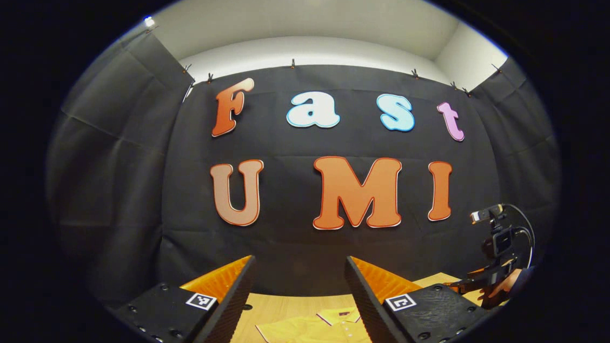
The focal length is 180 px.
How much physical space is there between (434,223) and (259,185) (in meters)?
0.803

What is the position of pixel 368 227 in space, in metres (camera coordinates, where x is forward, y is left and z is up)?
(0.619, -0.254, -0.249)

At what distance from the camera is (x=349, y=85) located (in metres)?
0.795

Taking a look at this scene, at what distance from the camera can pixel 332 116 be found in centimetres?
73.4

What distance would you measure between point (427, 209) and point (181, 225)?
44.54 inches

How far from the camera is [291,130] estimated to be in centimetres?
73.4

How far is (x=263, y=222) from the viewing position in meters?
0.645

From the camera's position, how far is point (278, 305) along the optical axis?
0.502 metres

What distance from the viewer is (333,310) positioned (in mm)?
452

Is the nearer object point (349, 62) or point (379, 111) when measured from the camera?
point (379, 111)

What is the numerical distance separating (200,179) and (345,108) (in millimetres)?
775

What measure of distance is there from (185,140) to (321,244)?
2.936 feet

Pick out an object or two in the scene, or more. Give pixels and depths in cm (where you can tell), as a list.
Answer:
- shirt [318, 337]
- table [264, 310]: 45.3 cm

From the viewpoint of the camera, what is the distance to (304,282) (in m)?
0.591

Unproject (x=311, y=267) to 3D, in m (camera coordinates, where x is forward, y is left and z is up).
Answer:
(0.604, -0.030, -0.440)

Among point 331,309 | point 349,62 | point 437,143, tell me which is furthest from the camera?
point 349,62

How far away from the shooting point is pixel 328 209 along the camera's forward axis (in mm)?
638

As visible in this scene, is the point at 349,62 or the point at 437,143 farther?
the point at 349,62
